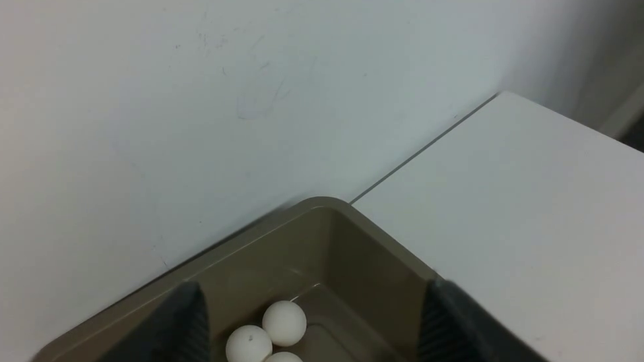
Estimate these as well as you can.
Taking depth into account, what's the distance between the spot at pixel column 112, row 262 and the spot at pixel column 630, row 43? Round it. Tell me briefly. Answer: roughly 131 centimeters
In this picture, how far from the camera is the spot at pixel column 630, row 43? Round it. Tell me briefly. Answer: Approximately 137 centimeters.
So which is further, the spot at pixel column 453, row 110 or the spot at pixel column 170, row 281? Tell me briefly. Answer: Looks like the spot at pixel column 453, row 110.
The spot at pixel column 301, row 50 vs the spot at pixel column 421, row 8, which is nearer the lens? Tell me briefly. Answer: Should be the spot at pixel column 301, row 50.
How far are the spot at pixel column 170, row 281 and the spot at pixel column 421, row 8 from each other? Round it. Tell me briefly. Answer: The distance is about 36 centimeters.
